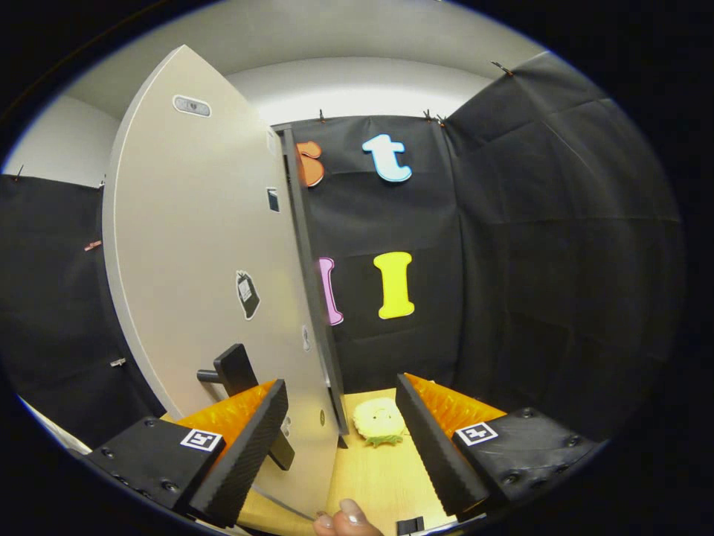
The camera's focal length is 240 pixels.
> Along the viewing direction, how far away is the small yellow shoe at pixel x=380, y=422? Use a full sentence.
From the viewpoint of this photo, the small yellow shoe at pixel x=380, y=422 is 534 millimetres away.
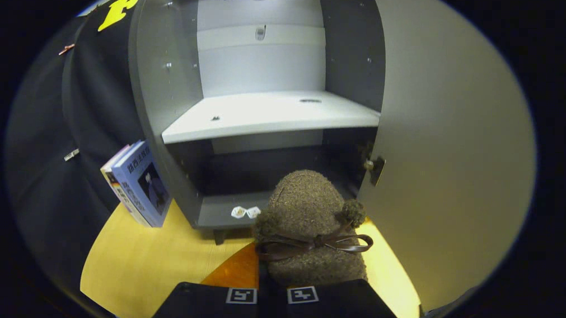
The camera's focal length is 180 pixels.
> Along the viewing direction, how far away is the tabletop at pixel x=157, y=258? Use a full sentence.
From the viewpoint of this photo, the tabletop at pixel x=157, y=258 is 306 millimetres away.
